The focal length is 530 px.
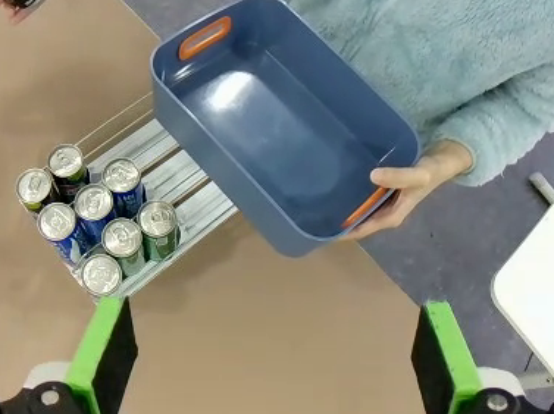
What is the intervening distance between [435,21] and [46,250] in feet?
2.139

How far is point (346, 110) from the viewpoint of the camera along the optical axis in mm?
645

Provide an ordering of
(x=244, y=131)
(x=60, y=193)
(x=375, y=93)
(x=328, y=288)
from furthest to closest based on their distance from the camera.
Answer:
1. (x=328, y=288)
2. (x=60, y=193)
3. (x=244, y=131)
4. (x=375, y=93)

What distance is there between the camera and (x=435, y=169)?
23.62 inches

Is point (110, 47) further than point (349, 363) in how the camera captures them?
Yes

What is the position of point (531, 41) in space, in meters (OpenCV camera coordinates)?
(0.305, -0.192, 0.558)

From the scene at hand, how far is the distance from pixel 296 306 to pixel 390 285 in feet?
0.524

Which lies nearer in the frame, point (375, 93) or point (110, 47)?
point (375, 93)

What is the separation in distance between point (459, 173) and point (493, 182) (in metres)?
1.504

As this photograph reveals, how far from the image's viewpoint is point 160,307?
0.767 metres

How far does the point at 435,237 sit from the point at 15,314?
60.18 inches

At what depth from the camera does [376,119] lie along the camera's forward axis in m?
0.620

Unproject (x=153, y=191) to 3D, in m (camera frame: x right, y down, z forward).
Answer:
(-0.196, -0.023, 0.825)

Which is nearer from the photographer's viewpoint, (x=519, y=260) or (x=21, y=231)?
(x=21, y=231)

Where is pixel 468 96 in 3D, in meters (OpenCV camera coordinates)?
(0.261, -0.147, 0.675)

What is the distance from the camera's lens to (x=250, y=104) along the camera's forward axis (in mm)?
651

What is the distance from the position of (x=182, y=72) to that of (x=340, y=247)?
386mm

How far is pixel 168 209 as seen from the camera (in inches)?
26.72

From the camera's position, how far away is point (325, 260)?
0.836m

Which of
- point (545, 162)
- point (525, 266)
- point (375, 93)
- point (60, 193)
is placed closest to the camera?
point (375, 93)

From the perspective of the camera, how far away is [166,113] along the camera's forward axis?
22.90 inches

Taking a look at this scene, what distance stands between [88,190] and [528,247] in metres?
0.770

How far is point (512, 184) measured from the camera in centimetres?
203.6
